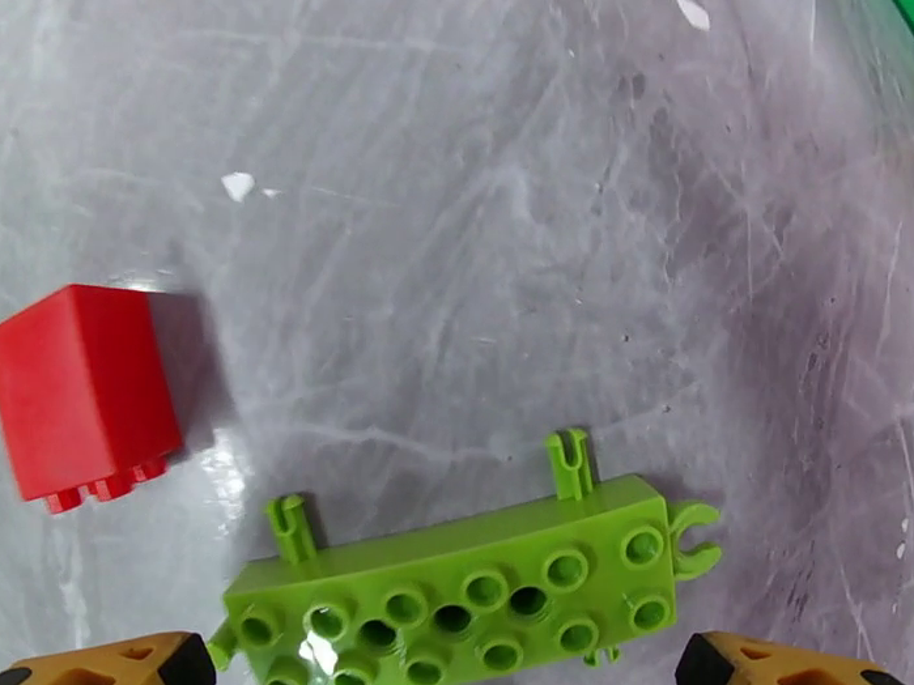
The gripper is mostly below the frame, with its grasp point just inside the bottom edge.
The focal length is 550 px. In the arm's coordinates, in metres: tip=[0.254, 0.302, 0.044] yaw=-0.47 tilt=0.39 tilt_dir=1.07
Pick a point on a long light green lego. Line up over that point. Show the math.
Long light green lego: at (468, 607)
Spot straight below the gripper: (451, 632)
Offset right in the picture ≈ 0.004 m
Offset up in the picture ≈ 0.009 m
Picture right, in the arm's axes = (cos(yaw), sin(yaw)) = (cos(-0.47), sin(-0.47)) = (0.892, -0.453)
Picture up, in the arm's axes = (-sin(yaw), cos(yaw)) = (0.453, 0.892)
Move = offset right · picture right + offset up · picture up = 0.004 · (0.892, -0.453) + 0.009 · (0.453, 0.892) = (0.008, 0.006) m
Goal = tip + move = (0.254, 0.302) + (0.008, 0.006) = (0.262, 0.308) m
Distance to move = √(0.008² + 0.006²) = 0.010 m
Lined up to begin with (within 0.02 m)? 0.010 < 0.02, so yes
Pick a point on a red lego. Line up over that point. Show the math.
Red lego: at (81, 392)
Spot straight below the gripper: (451, 632)
Offset right in the picture ≈ -0.071 m
Offset up in the picture ≈ 0.051 m
Picture right, in the arm's axes = (cos(yaw), sin(yaw)) = (cos(-0.47), sin(-0.47)) = (0.892, -0.453)
Picture up, in the arm's axes = (-sin(yaw), cos(yaw)) = (0.453, 0.892)
Move = offset right · picture right + offset up · picture up = -0.071 · (0.892, -0.453) + 0.051 · (0.453, 0.892) = (-0.040, 0.078) m
Goal = tip + move = (0.254, 0.302) + (-0.040, 0.078) = (0.214, 0.380) m
Distance to move = √((-0.040)² + 0.078²) = 0.088 m
Lined up to begin with (within 0.02 m)? 0.088 ≥ 0.02, so no
